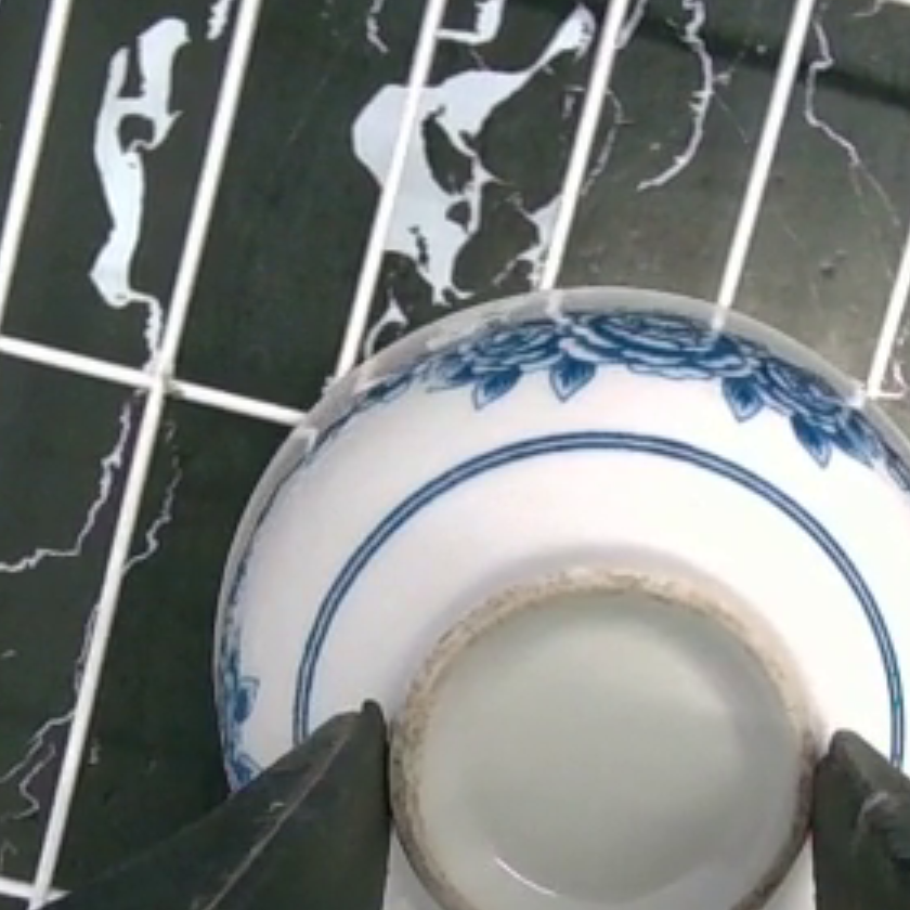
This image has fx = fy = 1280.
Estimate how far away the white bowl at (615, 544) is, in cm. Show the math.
Actual span ≈ 7.6 cm
Edge pixels: (274, 465), (803, 814)
Span in pixels = √((803 − 274)² + (814 − 465)²) = 634 px
Depth = focal length × actual span ÷ span in pixels = 1280 × 7.6 ÷ 634 = 15.3 cm
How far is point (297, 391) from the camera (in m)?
0.237
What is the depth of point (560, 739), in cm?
13.9
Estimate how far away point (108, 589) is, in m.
0.240
